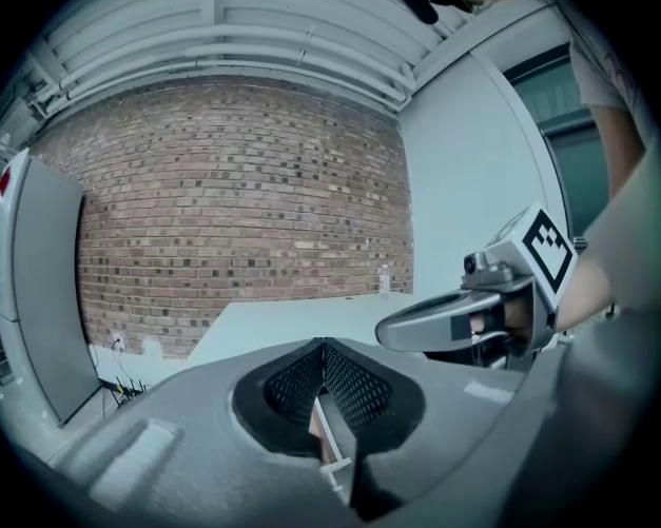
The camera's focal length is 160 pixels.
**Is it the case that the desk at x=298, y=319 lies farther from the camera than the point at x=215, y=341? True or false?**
True.

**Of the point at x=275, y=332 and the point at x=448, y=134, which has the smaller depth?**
The closer one is the point at x=275, y=332.

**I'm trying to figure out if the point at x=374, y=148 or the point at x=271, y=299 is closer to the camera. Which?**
The point at x=271, y=299, it seems.

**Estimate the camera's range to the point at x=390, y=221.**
I'd say 125.1 cm.

